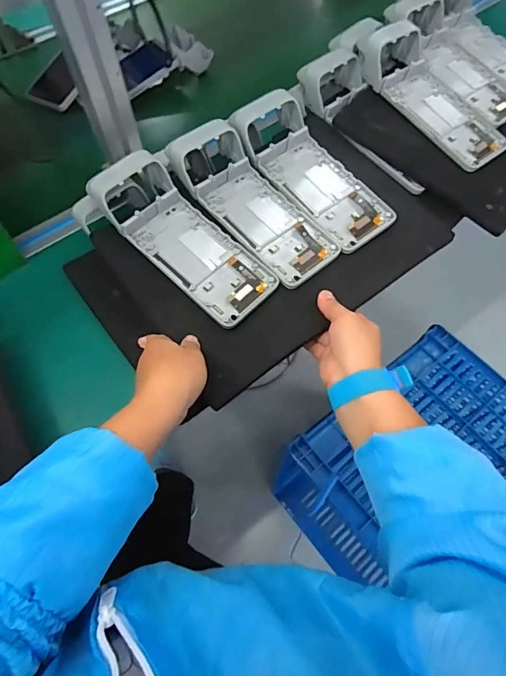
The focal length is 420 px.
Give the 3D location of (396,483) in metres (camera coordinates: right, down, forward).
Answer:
(0.113, 0.114, 0.327)

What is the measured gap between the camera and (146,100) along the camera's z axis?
72.5 cm

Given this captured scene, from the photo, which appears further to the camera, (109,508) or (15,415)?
(15,415)

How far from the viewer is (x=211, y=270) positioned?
0.44 m

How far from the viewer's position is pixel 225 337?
1.380ft

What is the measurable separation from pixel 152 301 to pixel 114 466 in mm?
212

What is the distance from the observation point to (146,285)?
0.45 meters

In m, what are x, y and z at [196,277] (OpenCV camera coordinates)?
(-0.059, -0.063, 0.434)

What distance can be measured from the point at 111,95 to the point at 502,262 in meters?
1.53

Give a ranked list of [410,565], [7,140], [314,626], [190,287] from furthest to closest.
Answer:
[7,140] → [190,287] → [410,565] → [314,626]

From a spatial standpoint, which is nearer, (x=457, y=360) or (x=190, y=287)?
(x=190, y=287)

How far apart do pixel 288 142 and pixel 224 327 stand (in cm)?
26.4

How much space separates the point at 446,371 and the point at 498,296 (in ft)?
3.36

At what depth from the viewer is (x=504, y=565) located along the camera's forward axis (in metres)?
0.25

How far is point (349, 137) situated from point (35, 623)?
565 millimetres

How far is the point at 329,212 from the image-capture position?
482 mm

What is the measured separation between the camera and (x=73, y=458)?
0.879 feet

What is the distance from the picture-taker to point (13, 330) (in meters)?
0.45

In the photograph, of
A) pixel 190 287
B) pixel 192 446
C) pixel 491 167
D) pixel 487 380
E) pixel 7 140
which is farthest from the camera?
pixel 192 446

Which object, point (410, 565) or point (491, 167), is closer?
point (410, 565)

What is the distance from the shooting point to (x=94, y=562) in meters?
0.25

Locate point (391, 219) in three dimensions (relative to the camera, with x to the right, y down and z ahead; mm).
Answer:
(159, -136, 479)

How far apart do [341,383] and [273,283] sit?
132 millimetres
